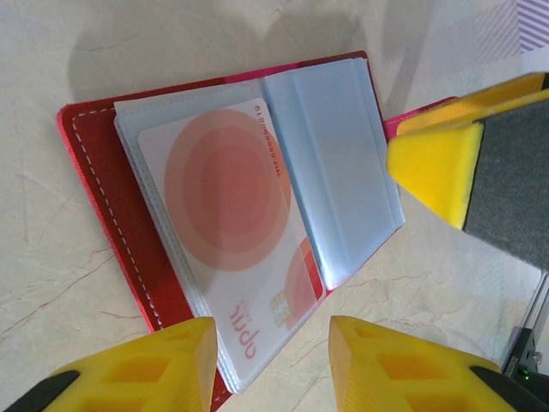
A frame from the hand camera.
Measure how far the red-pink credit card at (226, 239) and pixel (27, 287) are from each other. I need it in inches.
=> ~2.1 in
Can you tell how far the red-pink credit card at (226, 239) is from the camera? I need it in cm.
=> Roughly 10.9 cm from the viewpoint.
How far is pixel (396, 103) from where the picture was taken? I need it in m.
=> About 0.217 m from the camera.
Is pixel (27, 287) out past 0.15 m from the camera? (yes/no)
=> no
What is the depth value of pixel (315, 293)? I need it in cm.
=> Roughly 14.1 cm from the viewpoint.
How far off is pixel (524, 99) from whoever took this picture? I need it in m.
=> About 0.102 m from the camera.
